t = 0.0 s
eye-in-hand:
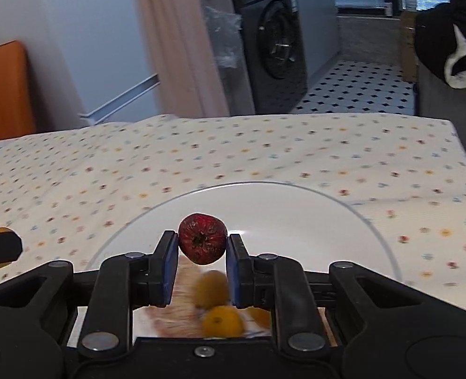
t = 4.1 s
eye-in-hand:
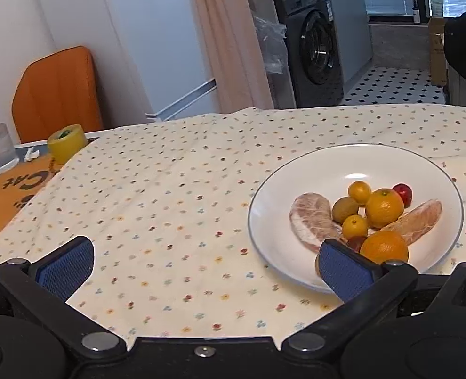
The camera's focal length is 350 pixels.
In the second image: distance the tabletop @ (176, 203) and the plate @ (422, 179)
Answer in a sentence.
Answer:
As the crow flies, the tabletop @ (176, 203) to the plate @ (422, 179) is 0.297 metres.
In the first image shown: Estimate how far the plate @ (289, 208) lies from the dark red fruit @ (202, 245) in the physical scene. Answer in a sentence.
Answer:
In the real scene, the dark red fruit @ (202, 245) and the plate @ (289, 208) are separated by 0.137 metres, point to point.
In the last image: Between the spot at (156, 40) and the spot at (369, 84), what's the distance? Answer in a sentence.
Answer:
The distance from the spot at (156, 40) to the spot at (369, 84) is 1.780 metres.
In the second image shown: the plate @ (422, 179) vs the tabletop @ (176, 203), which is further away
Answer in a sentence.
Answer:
Between the tabletop @ (176, 203) and the plate @ (422, 179), the one that lies farther from the camera is the tabletop.
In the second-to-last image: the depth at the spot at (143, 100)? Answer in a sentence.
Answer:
From the lens, the spot at (143, 100) is about 1.176 metres away.
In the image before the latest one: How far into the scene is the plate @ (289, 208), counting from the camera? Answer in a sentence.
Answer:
The distance between the lens and the plate @ (289, 208) is 0.263 metres.
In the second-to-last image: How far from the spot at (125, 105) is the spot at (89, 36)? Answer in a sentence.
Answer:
In the real scene, the spot at (89, 36) and the spot at (125, 105) are separated by 0.270 metres, point to point.
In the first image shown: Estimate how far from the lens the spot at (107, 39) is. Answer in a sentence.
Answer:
Along the camera's viewing axis, the spot at (107, 39) is 0.991 metres out.
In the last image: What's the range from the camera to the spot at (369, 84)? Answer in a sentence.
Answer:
The spot at (369, 84) has a depth from the camera of 2.331 metres.
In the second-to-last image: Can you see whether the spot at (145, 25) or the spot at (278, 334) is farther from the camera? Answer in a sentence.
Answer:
Comparing the spot at (278, 334) and the spot at (145, 25), the more distant object is the spot at (145, 25).
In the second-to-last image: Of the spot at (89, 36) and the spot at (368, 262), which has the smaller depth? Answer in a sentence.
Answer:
Of the spot at (89, 36) and the spot at (368, 262), nearest the camera position is the spot at (368, 262).
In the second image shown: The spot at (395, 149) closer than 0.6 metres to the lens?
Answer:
yep
